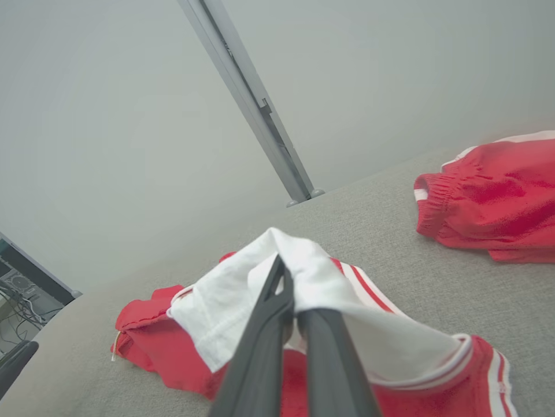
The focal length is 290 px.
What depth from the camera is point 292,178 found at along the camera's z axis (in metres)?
0.75

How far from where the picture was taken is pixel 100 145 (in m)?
0.77

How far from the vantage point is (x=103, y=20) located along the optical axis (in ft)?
2.02

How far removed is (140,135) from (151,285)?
1.388ft

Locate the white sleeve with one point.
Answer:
(305, 278)

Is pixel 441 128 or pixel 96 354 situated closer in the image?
pixel 96 354

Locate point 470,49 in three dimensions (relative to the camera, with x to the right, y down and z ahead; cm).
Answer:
(37.3, -30.9, 55.0)

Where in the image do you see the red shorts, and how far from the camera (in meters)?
[547,196], 0.190 meters

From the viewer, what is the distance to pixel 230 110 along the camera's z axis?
26.76 inches

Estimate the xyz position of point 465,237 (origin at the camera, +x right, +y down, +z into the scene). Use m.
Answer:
(0.154, 0.024, 0.226)

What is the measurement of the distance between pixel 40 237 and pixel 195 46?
829mm

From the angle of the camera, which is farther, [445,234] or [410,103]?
[410,103]

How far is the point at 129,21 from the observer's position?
61.2 cm

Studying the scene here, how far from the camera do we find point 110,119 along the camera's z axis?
72.6 centimetres

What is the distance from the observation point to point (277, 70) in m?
0.63

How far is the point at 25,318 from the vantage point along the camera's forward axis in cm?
170.3

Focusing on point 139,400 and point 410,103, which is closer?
point 139,400

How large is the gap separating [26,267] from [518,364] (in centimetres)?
212.8

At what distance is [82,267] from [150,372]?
36.06 inches
